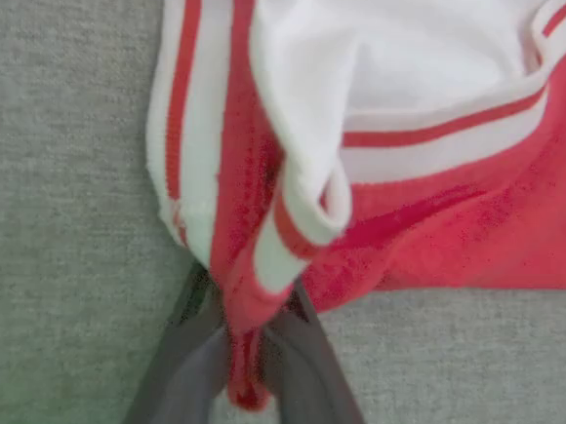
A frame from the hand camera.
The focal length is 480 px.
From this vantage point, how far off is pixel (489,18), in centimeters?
12.8 centimeters
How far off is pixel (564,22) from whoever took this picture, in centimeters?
14.1 centimeters
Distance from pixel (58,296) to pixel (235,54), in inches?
2.4 inches
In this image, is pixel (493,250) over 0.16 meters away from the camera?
nope
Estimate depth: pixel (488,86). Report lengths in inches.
4.8 inches
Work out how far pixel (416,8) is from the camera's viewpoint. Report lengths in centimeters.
11.5 centimeters
